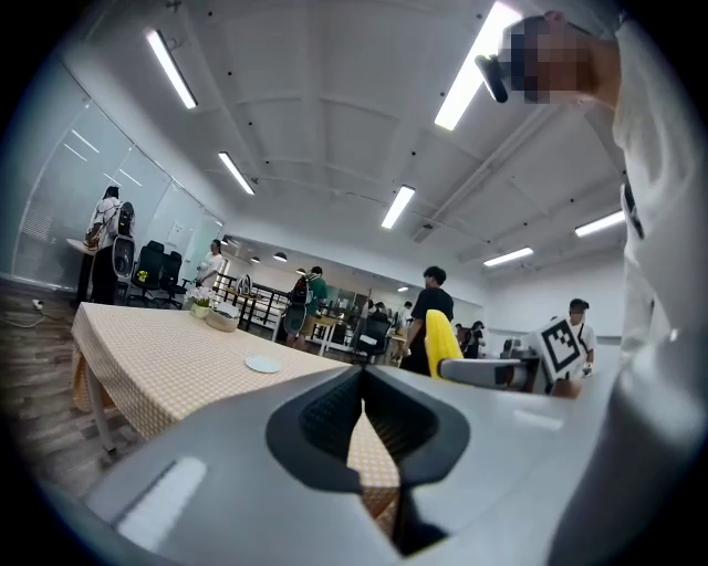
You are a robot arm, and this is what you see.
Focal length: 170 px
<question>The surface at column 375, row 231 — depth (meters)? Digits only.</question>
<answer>4.328</answer>
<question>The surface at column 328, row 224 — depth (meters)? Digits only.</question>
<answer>4.203</answer>
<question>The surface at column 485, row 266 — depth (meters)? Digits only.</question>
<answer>4.467</answer>
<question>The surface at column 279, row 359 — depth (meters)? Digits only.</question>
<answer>0.725</answer>
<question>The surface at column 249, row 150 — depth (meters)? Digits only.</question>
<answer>2.478</answer>
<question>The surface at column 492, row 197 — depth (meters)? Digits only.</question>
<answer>2.275</answer>
